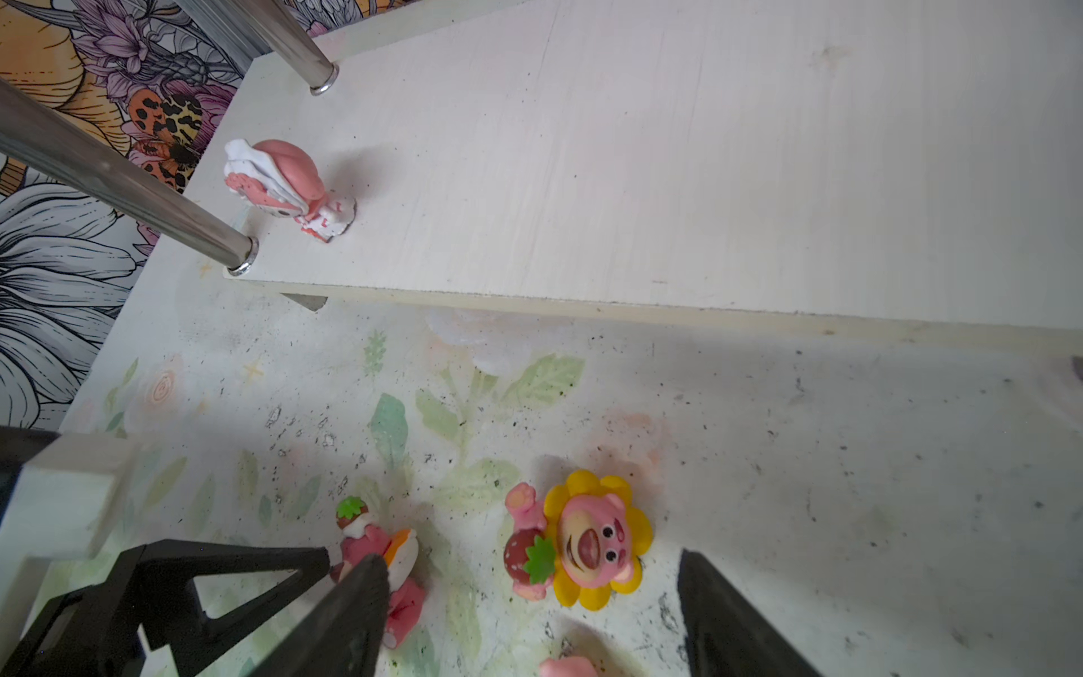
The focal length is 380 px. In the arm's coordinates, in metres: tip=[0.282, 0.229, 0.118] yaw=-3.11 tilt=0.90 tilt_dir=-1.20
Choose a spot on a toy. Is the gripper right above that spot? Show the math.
Toy: at (272, 175)
Going straight down, the gripper lands at: (598, 547)
Gap right in the image ≈ -0.139 m
Gap up in the image ≈ 0.167 m
Image right, in the arm's axes = (cos(yaw), sin(yaw)) = (cos(-3.11), sin(-3.11)) = (-1.000, -0.032)
Image up, in the arm's axes = (-sin(yaw), cos(yaw)) = (0.032, -1.000)
Move = gap right × image right + gap up × image up = -0.139 × (-1.000, -0.032) + 0.167 × (0.032, -1.000) = (0.144, -0.163) m
Target = tip + move = (0.282, 0.229) + (0.144, -0.163) = (0.426, 0.066) m
Distance to move = √(0.144² + (-0.163)²) = 0.217 m
Lined up (within 0.02 m)? 0.217 ≥ 0.02, so no
